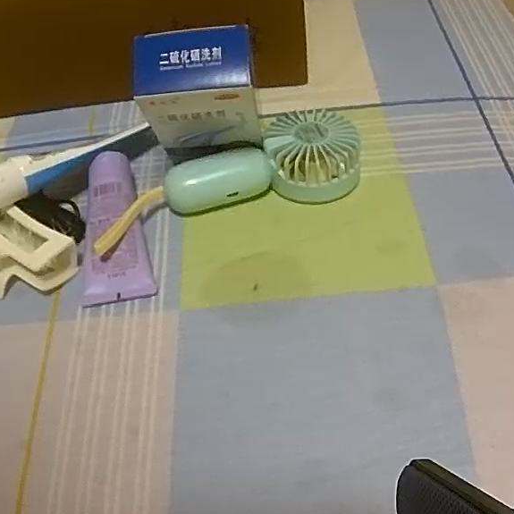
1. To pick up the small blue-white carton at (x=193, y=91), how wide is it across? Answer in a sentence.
The physical width of the small blue-white carton at (x=193, y=91) comes out to 6.3 cm.
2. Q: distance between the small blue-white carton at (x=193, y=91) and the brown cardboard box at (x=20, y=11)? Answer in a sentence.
The distance separating the small blue-white carton at (x=193, y=91) and the brown cardboard box at (x=20, y=11) is roughly 19.0 cm.
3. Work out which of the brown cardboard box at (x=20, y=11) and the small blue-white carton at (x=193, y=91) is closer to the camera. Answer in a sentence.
Of the brown cardboard box at (x=20, y=11) and the small blue-white carton at (x=193, y=91), the camera is closer to the small blue-white carton.
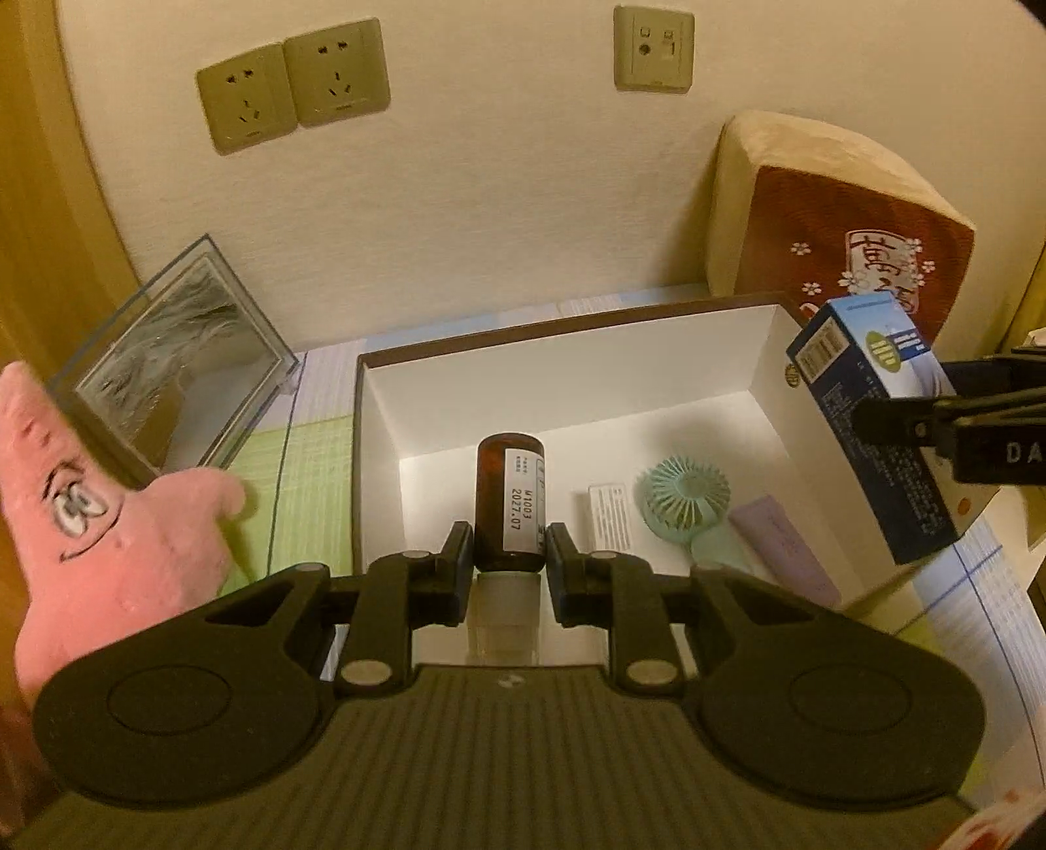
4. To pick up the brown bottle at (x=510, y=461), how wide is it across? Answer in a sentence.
The physical width of the brown bottle at (x=510, y=461) comes out to 2.0 cm.
